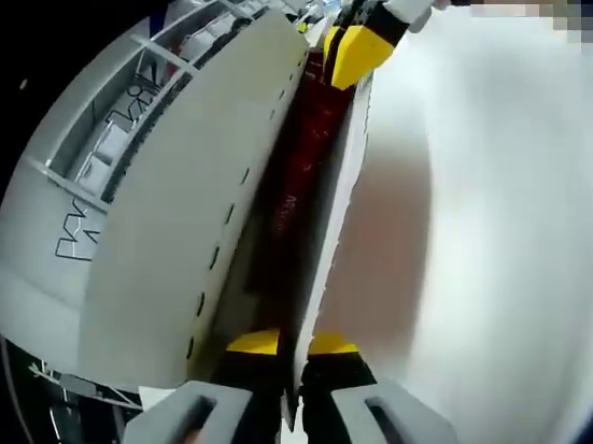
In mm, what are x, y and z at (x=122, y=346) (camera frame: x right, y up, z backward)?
(-67, -47, -58)

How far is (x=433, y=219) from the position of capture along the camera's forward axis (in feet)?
0.451

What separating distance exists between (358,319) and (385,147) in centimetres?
15.3

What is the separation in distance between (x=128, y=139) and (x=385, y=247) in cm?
197.4

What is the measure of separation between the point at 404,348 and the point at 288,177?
127 mm

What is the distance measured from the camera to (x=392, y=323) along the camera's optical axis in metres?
0.128

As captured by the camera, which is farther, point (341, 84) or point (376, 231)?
point (376, 231)

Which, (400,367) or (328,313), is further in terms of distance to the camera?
(328,313)

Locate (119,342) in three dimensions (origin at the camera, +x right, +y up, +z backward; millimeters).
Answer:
(-67, -45, -57)

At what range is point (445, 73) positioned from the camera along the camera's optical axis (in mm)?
170

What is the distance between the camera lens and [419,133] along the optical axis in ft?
0.565

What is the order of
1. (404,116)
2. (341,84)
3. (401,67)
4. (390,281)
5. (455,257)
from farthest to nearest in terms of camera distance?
(401,67), (404,116), (390,281), (455,257), (341,84)

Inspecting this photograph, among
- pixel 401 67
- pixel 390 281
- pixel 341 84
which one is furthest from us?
pixel 401 67

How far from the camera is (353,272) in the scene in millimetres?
167

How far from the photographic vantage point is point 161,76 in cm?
200.3

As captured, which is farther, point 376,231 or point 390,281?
point 376,231

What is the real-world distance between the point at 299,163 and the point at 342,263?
0.090 metres

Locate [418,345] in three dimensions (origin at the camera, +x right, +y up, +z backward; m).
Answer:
(0.074, -0.075, -0.109)

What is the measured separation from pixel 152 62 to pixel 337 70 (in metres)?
3.059

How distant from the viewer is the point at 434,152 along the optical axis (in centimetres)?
15.5

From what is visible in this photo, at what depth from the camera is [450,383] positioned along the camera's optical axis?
0.270ft

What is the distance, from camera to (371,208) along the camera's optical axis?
0.180 m

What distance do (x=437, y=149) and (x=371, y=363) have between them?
169mm
